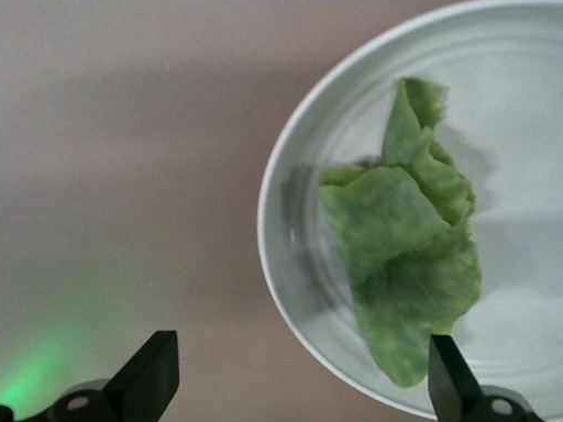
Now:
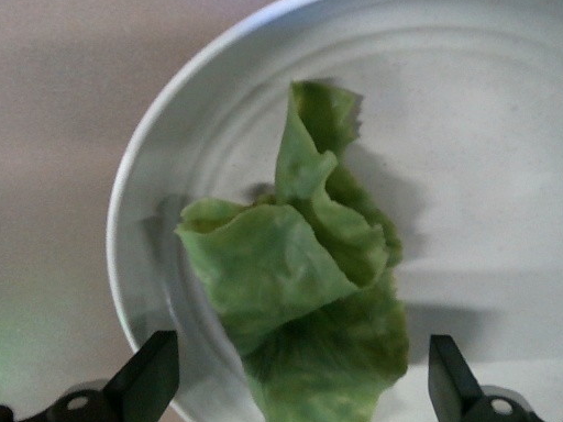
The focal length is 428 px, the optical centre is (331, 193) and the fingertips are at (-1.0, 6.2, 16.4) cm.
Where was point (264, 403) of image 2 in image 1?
[369, 326]
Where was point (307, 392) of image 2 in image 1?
[401, 317]
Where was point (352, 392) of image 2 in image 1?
[433, 319]
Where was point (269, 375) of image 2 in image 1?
[374, 302]
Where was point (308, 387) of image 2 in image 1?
[402, 313]
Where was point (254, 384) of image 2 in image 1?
[362, 309]
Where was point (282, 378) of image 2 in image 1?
[383, 305]
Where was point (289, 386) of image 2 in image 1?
[388, 312]
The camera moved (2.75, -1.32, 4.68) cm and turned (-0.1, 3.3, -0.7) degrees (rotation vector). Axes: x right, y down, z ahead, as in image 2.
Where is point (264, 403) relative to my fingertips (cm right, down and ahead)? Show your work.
In image 1: (369, 326)
Lens distortion: small
Without the rotation = (369, 326) rotated by (0.1, -3.3, 0.7) degrees = (343, 325)
Disparity in x = 343 - 264 = 79 px
Pixels from centre = 343 - 331 = 12 px
Depth = (focal length * move right - pixels from centre * move ahead) / disparity = (428 * 2.75 - 12 * 4.68) / 79 = (1177 - 56.16) / 79 = 1120.84 / 79 = 14.2 cm
Right of the camera = (x - centre x) * depth / focal length = (264 - 331) * 14.2 / 428 = -2.2 cm
Down from the camera = (y - centre y) * depth / focal length = (403 - 193) * 14.2 / 428 = 7.0 cm
Offset = (right, down, depth) - fingertips = (-2.2, 7.0, 14.2) - (-1.0, 6.2, 16.4) = (-1.2, 0.8, -2.2) cm
Is that point where the fingertips would close? yes
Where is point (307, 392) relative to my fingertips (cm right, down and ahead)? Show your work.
In image 1: (401, 317)
Lens distortion: small
Without the rotation = (401, 317) rotated by (0.1, -3.3, 0.7) degrees = (374, 316)
Disparity in y = 316 - 392 = -76 px
Pixels from centre = 316 - 193 = 123 px
Depth = (focal length * move down - pixels from centre * move ahead) / disparity = (428 * (-1.32) - 123 * 4.68) / (-76) = (-564.96 - 575.64) / (-76) = -1140.6 / (-76) = 15.0 cm
Right of the camera = (x - centre x) * depth / focal length = (307 - 331) * 15.0 / 428 = -0.8 cm
Down from the camera = (y - centre y) * depth / focal length = (392 - 193) * 15.0 / 428 = 7.0 cm
Offset = (right, down, depth) - fingertips = (-0.8, 7.0, 15.0) - (-1.0, 6.2, 16.4) = (0.2, 0.8, -1.4) cm
Is that point where the fingertips would close? yes
